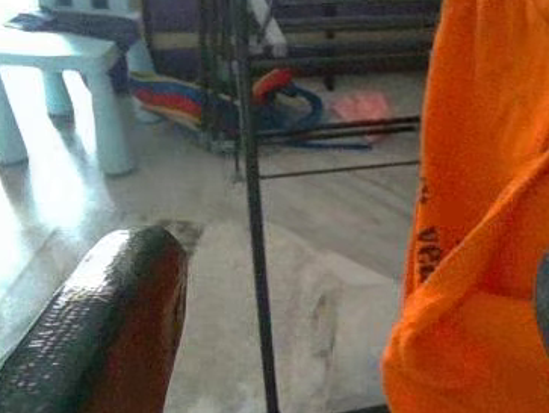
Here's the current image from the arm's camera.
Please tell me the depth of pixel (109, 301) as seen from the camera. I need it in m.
Estimated at 0.074 meters.
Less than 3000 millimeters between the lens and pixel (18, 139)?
Yes.
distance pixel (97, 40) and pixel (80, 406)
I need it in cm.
The distance is about 132.1 centimeters.
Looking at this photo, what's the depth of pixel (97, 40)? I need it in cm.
The depth is 128.9 centimeters.
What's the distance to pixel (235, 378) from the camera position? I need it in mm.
I'd say 968 millimeters.
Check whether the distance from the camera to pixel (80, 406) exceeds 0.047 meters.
Yes.
